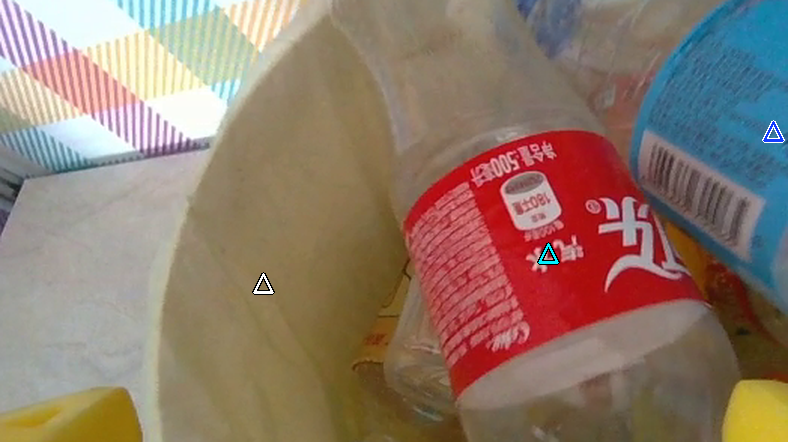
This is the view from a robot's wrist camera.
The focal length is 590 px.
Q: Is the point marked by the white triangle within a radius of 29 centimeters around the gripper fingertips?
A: yes
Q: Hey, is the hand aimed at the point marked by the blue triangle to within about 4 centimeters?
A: no
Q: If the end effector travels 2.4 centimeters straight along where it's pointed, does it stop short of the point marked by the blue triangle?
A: yes
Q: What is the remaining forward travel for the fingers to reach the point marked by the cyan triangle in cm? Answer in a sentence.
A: The point marked by the cyan triangle lies ahead of the gripper tips, along the gripper axis, by 4.2 centimeters.
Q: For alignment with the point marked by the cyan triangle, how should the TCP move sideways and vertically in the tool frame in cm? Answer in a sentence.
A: For a straight-on approach to the point marked by the cyan triangle, shift the end effector 2.6 centimeters right and 0.4 centimeters up.
